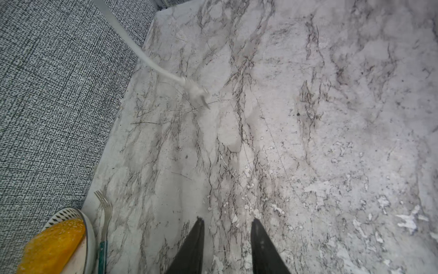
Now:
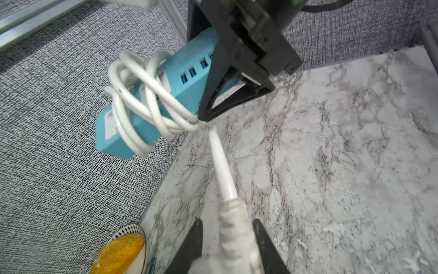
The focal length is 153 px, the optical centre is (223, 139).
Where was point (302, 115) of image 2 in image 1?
[282, 37]
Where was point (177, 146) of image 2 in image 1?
[118, 99]
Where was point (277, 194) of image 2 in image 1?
[248, 150]
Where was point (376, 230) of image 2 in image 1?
[369, 184]
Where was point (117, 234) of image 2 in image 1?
[51, 221]
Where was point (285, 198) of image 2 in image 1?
[258, 155]
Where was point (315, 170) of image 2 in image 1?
[297, 114]
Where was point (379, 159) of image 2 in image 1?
[381, 92]
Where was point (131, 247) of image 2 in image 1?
[65, 238]
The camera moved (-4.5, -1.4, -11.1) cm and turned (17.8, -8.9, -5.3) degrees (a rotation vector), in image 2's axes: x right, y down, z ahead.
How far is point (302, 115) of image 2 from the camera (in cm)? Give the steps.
In image 1: (282, 37)
Lens distortion: small, but non-square pixels can throw off triangulation
Estimated depth ~ 43.5 cm
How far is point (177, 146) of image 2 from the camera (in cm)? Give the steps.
In image 1: (118, 99)
Lens distortion: small
Without the rotation = (118, 99) rotated by (-17.8, 8.9, 5.3) degrees = (154, 141)
Parallax in x = 154 - 177 = -23 px
Pixels from centre = 154 - 223 = -69 px
Depth = (focal length * move right - pixels from centre * move ahead) / parallax = (153 * (-4.5) - (-69) * (-11.1)) / (-23) = (-688.5 - 765.9) / (-23) = -1454.4 / (-23) = 63.2 cm
